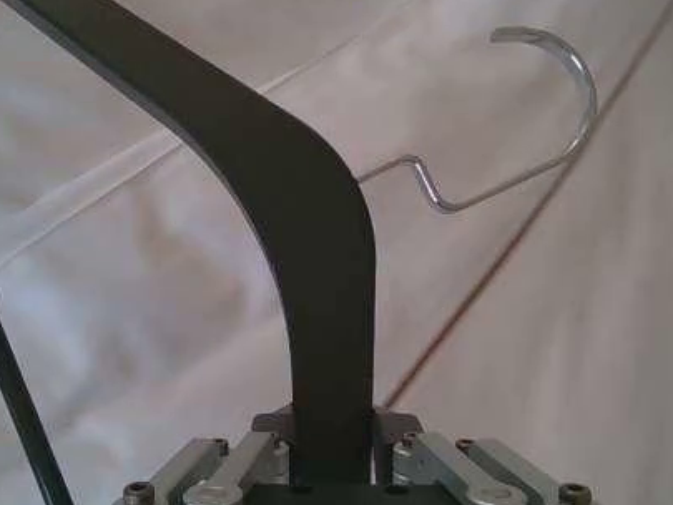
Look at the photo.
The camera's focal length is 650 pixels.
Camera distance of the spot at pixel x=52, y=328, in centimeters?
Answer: Around 28.5 cm.
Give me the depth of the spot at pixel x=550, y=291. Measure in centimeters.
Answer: Around 42.0 cm.
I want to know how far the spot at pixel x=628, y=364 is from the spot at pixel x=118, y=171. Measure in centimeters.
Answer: Around 33.7 cm.
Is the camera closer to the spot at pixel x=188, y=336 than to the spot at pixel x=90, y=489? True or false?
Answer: False.
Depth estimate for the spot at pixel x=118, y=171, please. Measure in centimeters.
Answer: Around 33.8 cm.
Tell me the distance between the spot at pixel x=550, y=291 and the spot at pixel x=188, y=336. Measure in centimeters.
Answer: Around 23.6 cm.
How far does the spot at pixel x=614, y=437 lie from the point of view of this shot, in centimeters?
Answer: Around 39.6 cm.
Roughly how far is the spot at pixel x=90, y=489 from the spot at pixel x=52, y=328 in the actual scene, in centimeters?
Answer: Around 7.4 cm.
